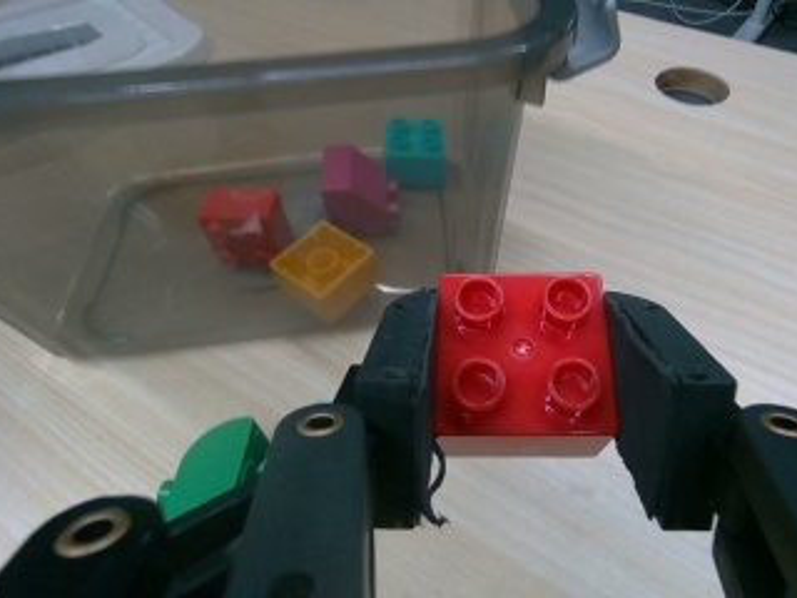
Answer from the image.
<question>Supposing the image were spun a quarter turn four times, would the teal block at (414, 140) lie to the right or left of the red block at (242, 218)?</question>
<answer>right</answer>
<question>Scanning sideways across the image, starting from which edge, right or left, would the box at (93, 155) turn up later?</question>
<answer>right</answer>
